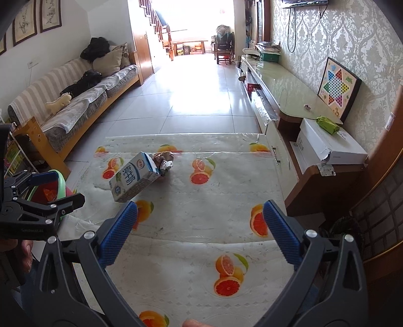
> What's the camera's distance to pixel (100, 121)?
Approximately 148.2 cm.
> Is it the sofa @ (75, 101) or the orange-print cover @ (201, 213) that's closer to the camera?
The orange-print cover.
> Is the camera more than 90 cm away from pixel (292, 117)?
No.
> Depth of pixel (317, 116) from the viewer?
Approximately 57.6 cm.
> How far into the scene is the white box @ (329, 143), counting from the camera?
Approximately 42.6 cm.
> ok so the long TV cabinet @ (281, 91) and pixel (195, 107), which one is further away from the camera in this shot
Pixel (195, 107).
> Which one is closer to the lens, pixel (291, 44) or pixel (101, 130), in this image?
Pixel (291, 44).
